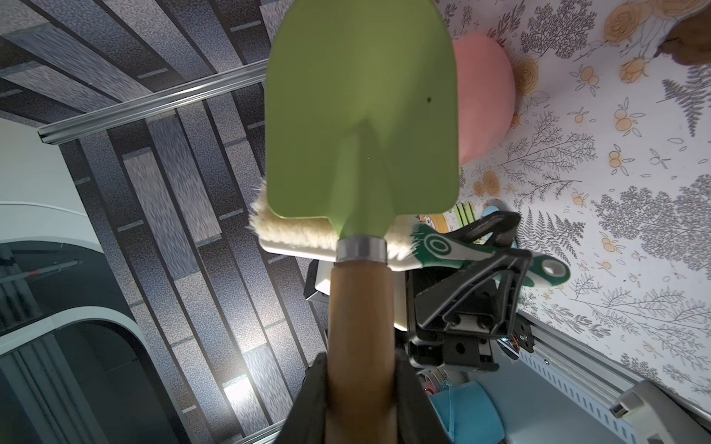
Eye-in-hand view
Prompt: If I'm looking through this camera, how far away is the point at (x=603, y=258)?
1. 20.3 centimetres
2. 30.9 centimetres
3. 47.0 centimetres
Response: 2. 30.9 centimetres

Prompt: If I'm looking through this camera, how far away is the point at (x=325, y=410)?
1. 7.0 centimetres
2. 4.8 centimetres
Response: 1. 7.0 centimetres

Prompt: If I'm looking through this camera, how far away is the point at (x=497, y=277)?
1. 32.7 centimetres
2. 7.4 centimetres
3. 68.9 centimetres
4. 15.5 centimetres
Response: 4. 15.5 centimetres

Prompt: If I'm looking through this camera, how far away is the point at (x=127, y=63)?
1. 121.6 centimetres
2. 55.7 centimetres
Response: 2. 55.7 centimetres

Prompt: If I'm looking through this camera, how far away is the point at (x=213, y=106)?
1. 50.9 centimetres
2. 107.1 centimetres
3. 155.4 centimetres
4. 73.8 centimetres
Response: 4. 73.8 centimetres

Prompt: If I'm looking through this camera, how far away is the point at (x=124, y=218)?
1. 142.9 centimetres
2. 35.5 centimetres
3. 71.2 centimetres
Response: 3. 71.2 centimetres

